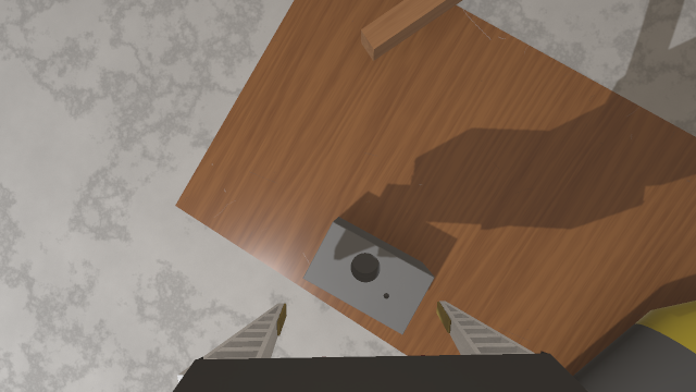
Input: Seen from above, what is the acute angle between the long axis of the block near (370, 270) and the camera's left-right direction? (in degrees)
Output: 28 degrees
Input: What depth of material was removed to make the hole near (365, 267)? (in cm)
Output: 2.0 centimetres
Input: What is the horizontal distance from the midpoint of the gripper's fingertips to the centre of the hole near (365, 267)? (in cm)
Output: 1.2 centimetres
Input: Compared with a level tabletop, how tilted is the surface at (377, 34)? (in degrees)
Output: 0 degrees
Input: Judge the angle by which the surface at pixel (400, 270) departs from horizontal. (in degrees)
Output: 0 degrees
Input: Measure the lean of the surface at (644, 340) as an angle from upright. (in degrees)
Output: 1 degree
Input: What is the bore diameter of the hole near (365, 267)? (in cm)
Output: 2.1 centimetres
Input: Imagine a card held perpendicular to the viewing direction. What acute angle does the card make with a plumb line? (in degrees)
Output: 86 degrees
